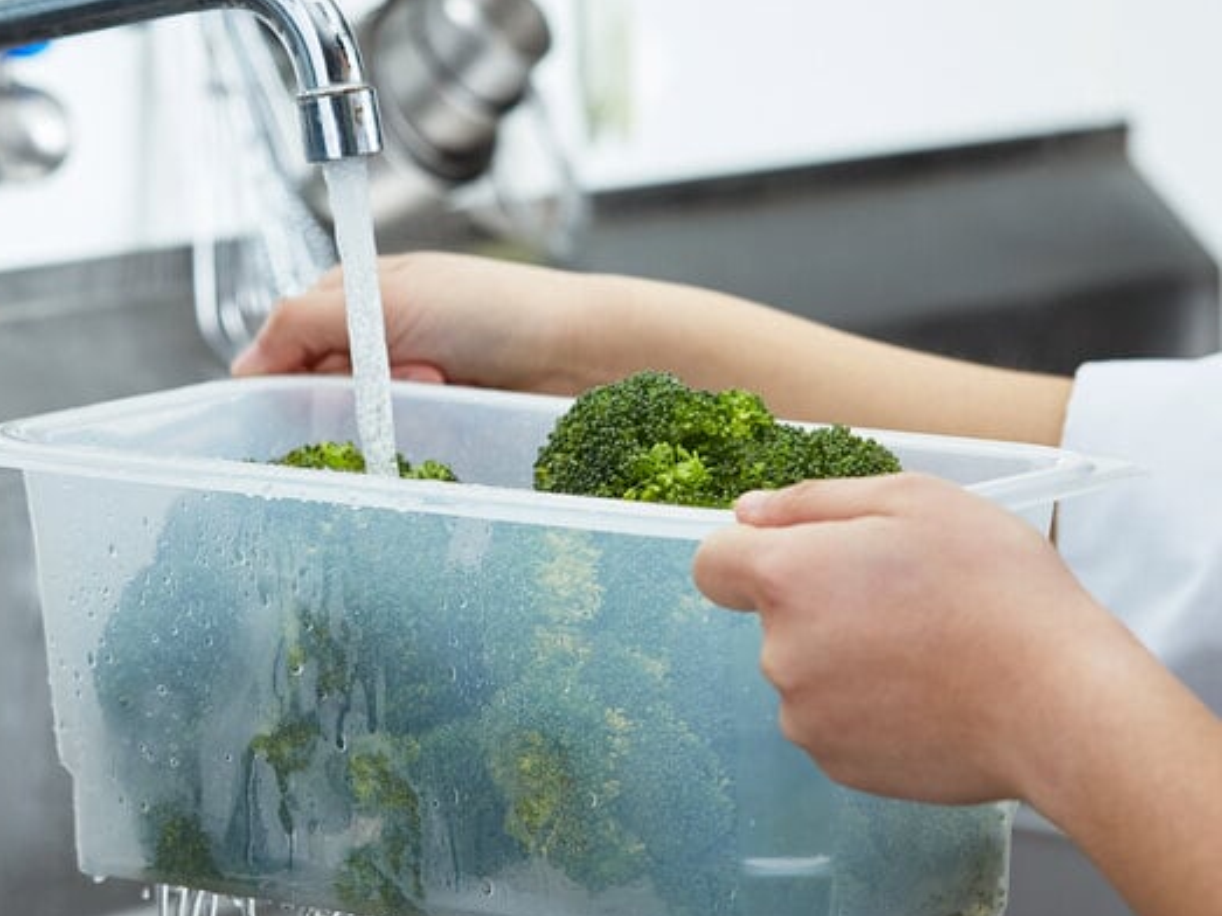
how long is the broccoli floret seen at (690, 447)
(in cm) Roughly is fine. Spell it out.
=> ten centimetres
